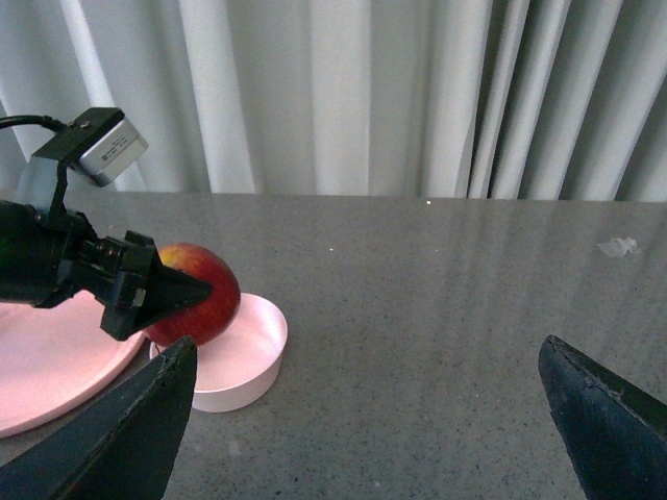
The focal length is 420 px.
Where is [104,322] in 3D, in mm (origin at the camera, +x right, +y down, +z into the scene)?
(-153, 45, 276)

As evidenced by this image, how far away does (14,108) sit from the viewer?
0.66 m

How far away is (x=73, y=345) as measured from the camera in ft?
1.38

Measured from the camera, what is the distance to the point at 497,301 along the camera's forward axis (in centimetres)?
48.0

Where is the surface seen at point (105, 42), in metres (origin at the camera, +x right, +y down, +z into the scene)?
(-0.324, -0.303, 0.584)

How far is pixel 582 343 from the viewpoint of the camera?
42.4cm

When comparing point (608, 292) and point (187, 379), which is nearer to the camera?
point (187, 379)

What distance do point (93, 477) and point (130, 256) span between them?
0.724 ft

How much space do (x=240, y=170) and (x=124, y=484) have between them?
0.67m

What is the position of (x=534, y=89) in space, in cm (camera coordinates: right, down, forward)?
(27.8, -23.0, 57.1)

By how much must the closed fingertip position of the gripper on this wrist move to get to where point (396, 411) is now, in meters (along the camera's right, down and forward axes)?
(0.046, 0.113, 0.257)

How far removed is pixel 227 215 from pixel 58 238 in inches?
16.49

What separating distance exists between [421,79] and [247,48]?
26.0 cm

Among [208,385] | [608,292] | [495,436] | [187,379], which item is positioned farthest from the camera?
[608,292]

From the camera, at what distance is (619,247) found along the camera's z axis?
57.9cm

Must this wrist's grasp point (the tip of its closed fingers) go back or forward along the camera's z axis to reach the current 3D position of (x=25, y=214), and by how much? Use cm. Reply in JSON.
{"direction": "forward", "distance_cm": 13.7}

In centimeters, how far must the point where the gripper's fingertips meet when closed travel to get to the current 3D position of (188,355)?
4.2

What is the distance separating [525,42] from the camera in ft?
1.82

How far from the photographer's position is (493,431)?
34.1 centimetres

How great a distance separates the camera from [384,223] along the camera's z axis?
64.2 centimetres

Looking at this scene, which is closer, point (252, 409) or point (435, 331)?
point (252, 409)

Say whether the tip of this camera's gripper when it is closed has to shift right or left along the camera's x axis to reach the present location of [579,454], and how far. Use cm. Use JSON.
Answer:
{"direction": "right", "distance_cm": 4.4}

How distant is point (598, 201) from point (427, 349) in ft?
1.62

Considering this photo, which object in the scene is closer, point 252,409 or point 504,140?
point 252,409

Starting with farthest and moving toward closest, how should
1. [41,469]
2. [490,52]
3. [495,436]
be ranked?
[490,52]
[495,436]
[41,469]

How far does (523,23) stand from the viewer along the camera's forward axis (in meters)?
0.53

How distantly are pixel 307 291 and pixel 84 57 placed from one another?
48.3 cm
